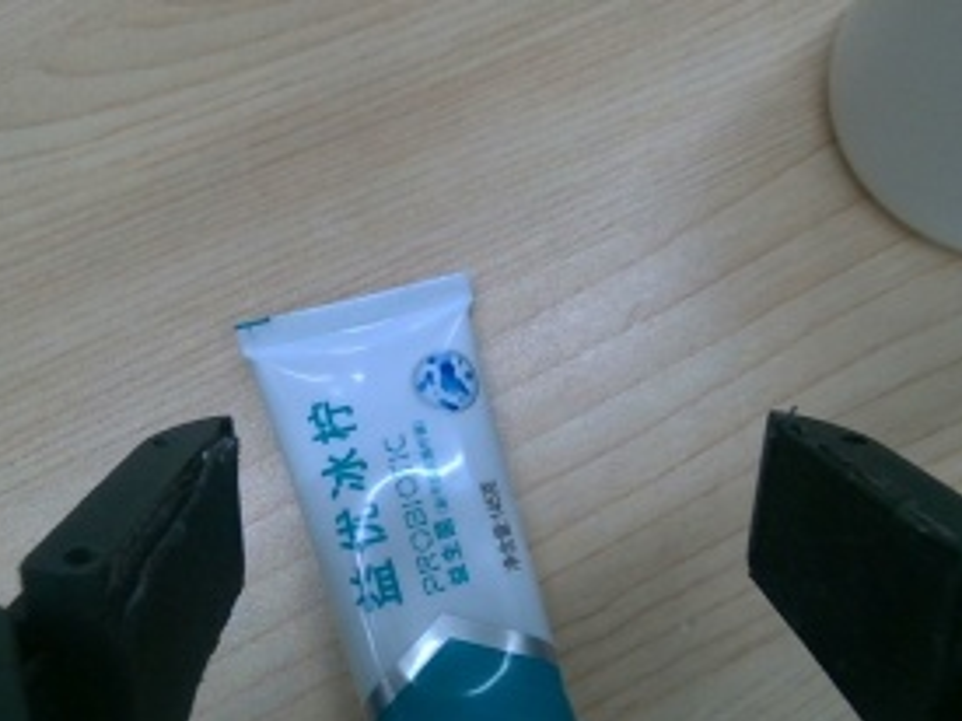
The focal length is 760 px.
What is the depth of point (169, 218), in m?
0.16
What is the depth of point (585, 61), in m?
0.16
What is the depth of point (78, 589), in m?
0.07
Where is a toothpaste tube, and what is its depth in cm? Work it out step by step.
Position in the image: (365, 358)
Endpoints: (335, 602), (525, 553)
Size in pixels = sqrt((525 - 335)^2 + (602 - 553)^2) = 196 px
Actual size ≈ 3.4 cm
Distance = focal length * actual size / size in pixels = 760 * 3.4 / 196 = 13.2 cm
